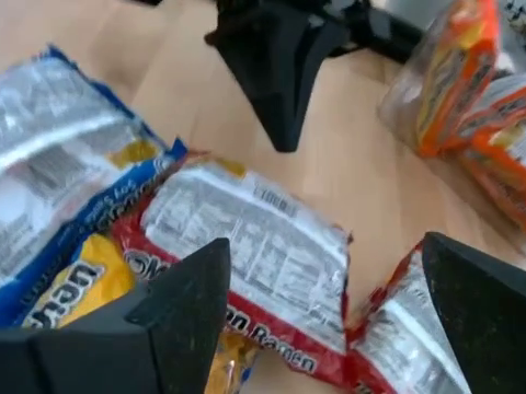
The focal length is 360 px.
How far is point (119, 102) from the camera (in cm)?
21.7
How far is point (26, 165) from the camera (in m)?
0.17
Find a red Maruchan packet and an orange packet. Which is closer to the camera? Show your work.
Red Maruchan packet: pixel (214, 201), depth ≈ 18.6 cm
Orange packet: pixel (459, 71), depth ≈ 30.9 cm
Depths: 18.6 < 30.9
Closer to the camera: red Maruchan packet
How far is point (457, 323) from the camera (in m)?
0.09
